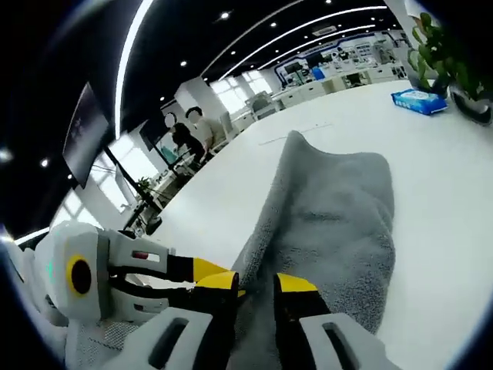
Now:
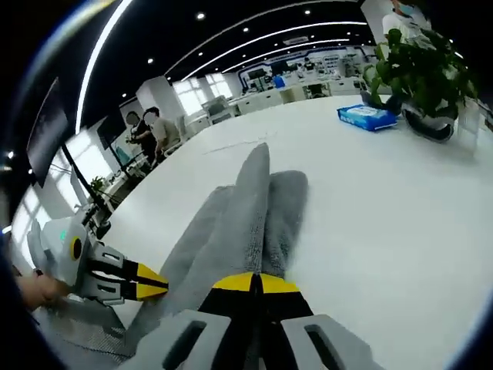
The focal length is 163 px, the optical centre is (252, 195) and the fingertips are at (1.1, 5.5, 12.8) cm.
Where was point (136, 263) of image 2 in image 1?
[190, 258]
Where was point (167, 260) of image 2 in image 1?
[240, 254]
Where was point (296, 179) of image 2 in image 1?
[376, 161]
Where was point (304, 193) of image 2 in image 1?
[387, 175]
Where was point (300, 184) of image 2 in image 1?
[382, 166]
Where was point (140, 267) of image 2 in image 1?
[196, 262]
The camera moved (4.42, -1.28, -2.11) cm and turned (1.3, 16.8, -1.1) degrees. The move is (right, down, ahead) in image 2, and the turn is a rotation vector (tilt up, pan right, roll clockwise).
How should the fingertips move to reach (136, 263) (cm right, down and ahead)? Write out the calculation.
Same point in image 1: (190, 258)
Lens distortion: too large to triangulate
Depth by eye: about 16.3 cm
Right of the camera: about -15.6 cm
Down from the camera: about 9.1 cm
Offset = (right, down, depth) - fingertips = (-15.6, 9.1, 16.3) - (1.1, 5.5, 12.8) = (-16.7, 3.6, 3.5) cm
If I closed now, would that point be between the fingertips? no
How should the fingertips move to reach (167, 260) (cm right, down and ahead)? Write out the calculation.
Same point in image 1: (240, 254)
Lens distortion: too large to triangulate
Depth by eye: about 20.3 cm
Right of the camera: about -12.6 cm
Down from the camera: about 9.5 cm
Offset = (right, down, depth) - fingertips = (-12.6, 9.5, 20.3) - (1.1, 5.5, 12.8) = (-13.7, 4.0, 7.5) cm
If I closed now, would that point be between the fingertips? no
